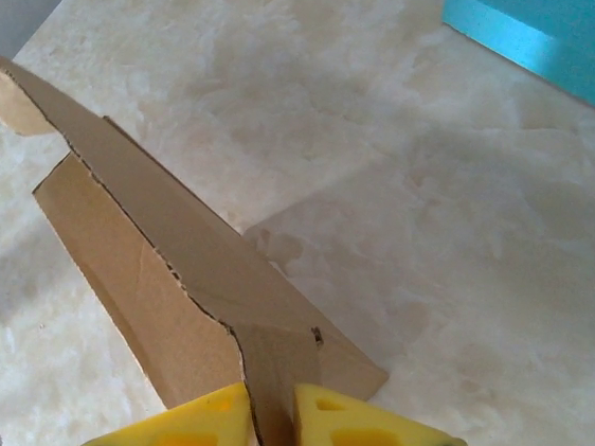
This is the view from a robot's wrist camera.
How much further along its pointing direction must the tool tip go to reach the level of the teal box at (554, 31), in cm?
Roughly 21.6 centimetres.
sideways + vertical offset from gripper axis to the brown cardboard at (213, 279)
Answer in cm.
Shift 1.5 centimetres left and 2.3 centimetres up.
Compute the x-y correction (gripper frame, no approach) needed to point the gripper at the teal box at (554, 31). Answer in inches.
You'd move 6.8 inches right and 3.2 inches up.
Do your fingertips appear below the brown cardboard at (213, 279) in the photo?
Yes.
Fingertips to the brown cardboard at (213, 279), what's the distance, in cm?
That's about 3.2 centimetres.
